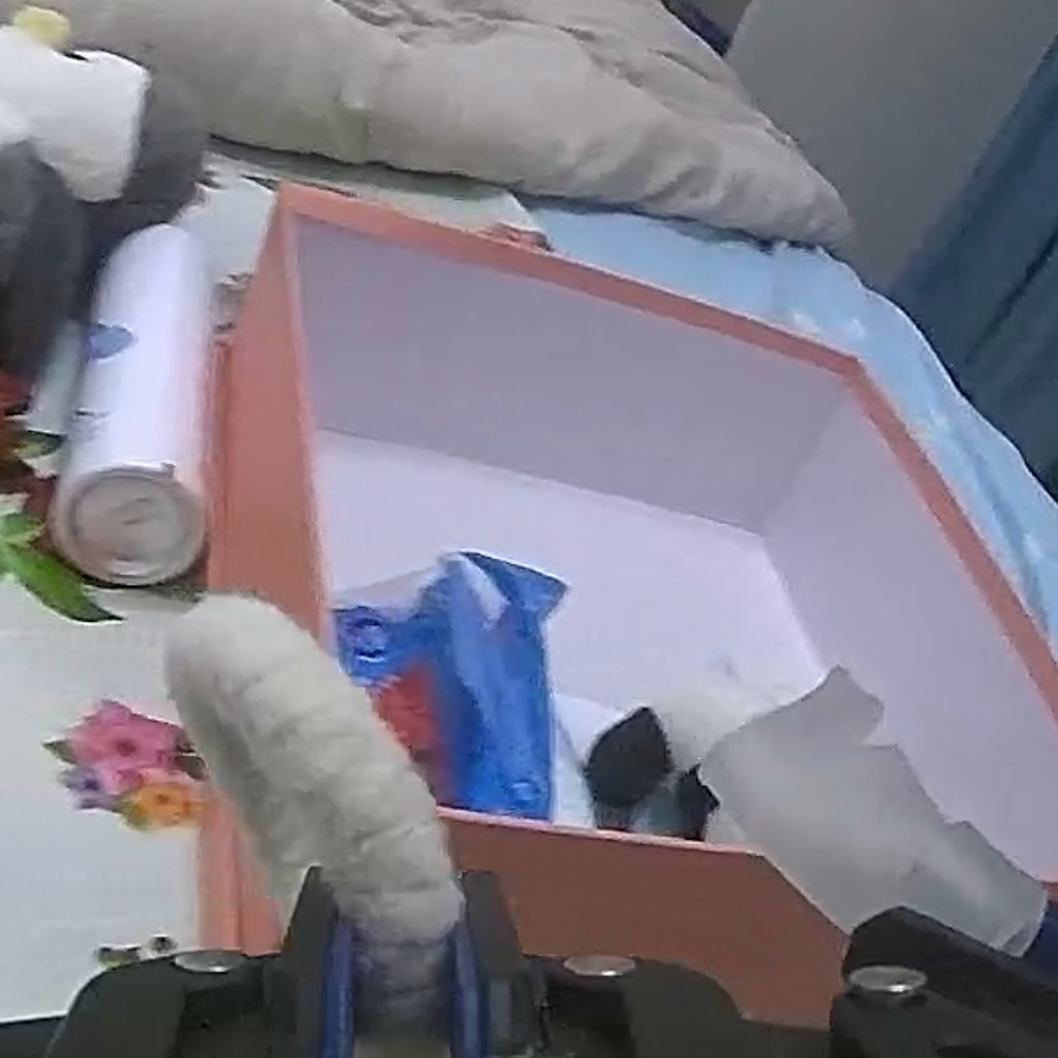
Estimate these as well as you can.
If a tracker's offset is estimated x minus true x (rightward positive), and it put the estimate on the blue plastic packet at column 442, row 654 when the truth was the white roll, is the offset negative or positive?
positive
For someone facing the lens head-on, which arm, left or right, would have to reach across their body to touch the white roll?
left
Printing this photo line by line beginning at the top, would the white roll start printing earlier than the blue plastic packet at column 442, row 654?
yes
